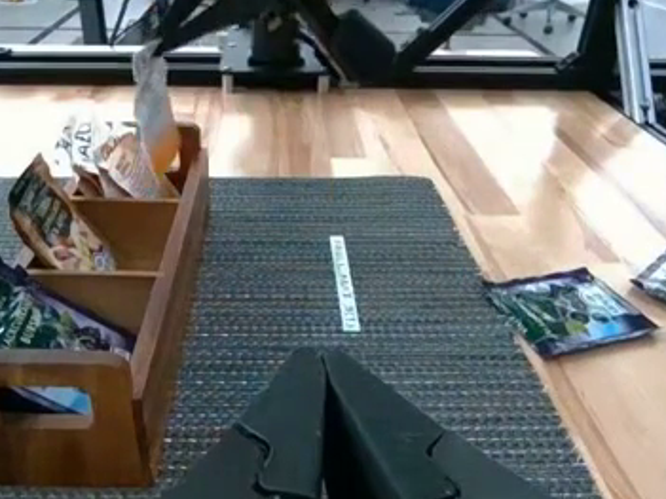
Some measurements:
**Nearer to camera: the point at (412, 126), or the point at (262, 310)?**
point at (262, 310)

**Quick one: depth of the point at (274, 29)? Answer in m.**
0.688

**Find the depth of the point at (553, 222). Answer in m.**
0.464

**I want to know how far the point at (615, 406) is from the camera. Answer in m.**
0.303

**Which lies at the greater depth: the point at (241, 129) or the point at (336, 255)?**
point at (241, 129)

